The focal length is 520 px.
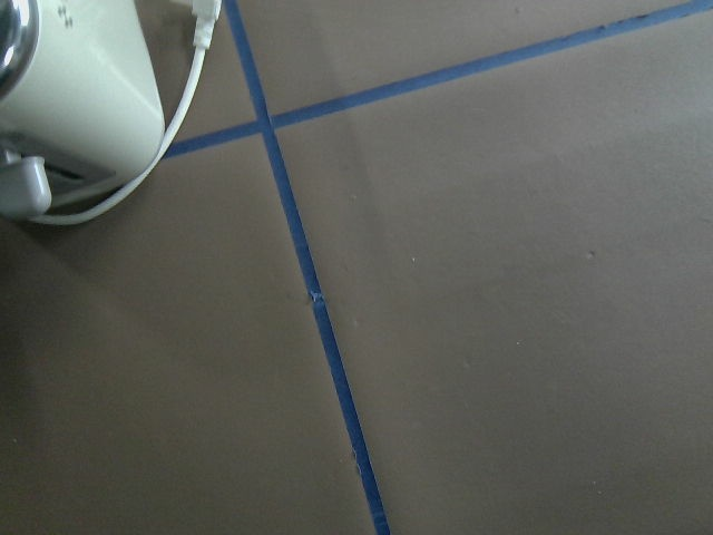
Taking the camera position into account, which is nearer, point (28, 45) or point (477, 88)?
point (28, 45)

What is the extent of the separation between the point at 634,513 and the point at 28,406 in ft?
1.475

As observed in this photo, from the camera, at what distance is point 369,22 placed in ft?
1.255

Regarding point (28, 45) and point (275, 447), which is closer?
point (28, 45)

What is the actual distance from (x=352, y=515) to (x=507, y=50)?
0.361 meters

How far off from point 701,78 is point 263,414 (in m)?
0.414

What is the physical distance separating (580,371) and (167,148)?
344mm

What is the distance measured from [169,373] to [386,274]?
0.172 meters

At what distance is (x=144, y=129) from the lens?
324mm

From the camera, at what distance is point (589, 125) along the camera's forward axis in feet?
1.272

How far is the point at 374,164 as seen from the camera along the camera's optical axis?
38.1 cm

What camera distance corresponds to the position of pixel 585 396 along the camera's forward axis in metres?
0.384

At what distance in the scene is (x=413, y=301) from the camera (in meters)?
0.381

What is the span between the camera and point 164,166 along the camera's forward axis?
37.6 centimetres

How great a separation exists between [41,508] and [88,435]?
6.2 centimetres

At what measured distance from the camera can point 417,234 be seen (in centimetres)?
38.2

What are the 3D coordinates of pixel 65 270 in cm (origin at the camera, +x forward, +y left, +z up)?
(37.1, 20.9, 0.0)

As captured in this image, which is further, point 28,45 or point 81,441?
point 81,441

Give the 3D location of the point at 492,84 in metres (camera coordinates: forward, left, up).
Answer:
(0.386, -0.101, 0.139)

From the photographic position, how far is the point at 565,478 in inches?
15.07

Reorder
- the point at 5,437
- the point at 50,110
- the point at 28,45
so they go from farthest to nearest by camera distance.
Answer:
the point at 5,437
the point at 50,110
the point at 28,45

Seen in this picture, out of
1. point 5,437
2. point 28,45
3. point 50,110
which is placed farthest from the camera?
point 5,437

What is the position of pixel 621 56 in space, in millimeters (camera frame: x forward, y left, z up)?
(389, -199, 162)
